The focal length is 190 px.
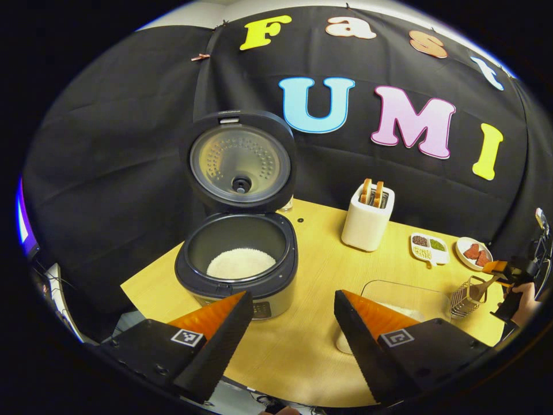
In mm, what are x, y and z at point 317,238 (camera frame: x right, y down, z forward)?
(132, 113, 575)

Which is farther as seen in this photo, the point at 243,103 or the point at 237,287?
the point at 243,103

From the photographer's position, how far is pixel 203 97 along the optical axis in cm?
78.1

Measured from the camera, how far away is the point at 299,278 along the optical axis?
0.43 m

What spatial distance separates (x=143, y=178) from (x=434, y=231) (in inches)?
54.71

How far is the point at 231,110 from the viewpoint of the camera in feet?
0.87

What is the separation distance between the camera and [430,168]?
0.53 metres

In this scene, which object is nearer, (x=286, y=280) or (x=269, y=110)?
(x=286, y=280)

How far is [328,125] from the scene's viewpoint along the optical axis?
65.3cm

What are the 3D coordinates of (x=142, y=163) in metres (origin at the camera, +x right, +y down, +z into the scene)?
(-0.636, -0.233, 0.671)

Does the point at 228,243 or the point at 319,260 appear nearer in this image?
the point at 228,243

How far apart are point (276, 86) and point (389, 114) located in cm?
50.1

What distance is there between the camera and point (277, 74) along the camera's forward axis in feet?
2.05

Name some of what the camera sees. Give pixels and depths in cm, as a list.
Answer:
- open dark rice cooker [240,259]: 42.2 cm

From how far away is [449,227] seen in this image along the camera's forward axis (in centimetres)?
56.2

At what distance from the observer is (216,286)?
10.01 inches

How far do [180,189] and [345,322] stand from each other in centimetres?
101.1

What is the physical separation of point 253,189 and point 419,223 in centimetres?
73.1
